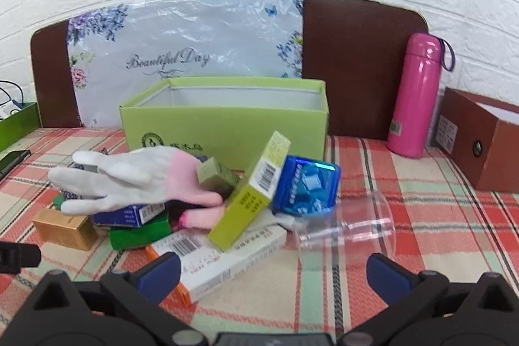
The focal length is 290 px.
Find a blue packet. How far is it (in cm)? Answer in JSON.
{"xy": [307, 183], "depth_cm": 27.9}
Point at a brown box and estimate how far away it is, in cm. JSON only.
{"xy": [55, 227], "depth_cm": 24.5}
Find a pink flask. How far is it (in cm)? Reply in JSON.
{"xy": [424, 60], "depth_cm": 37.0}
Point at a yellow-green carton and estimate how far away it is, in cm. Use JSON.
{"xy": [255, 190], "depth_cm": 20.3}
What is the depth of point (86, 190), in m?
0.22
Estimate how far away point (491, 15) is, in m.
0.36
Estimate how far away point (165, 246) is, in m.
0.24
